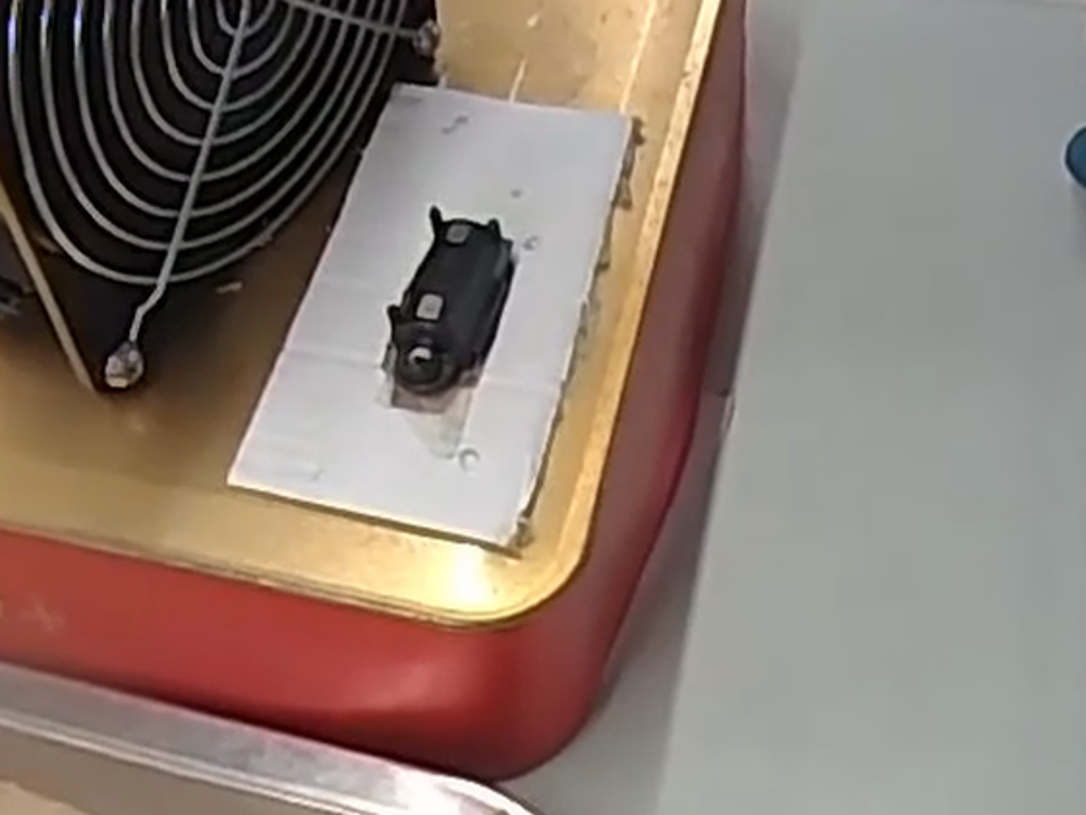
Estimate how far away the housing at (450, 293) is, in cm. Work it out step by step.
Edge pixels: (470, 218), (418, 401)
Actual size ~ 3.6 cm
Apparent size = sqrt((470 - 418)**2 + (401 - 218)**2) = 190 px
Focal length ~ 1430 px
Depth = focal length * actual size / apparent size = 1430 * 3.6 / 190 = 27.1 cm
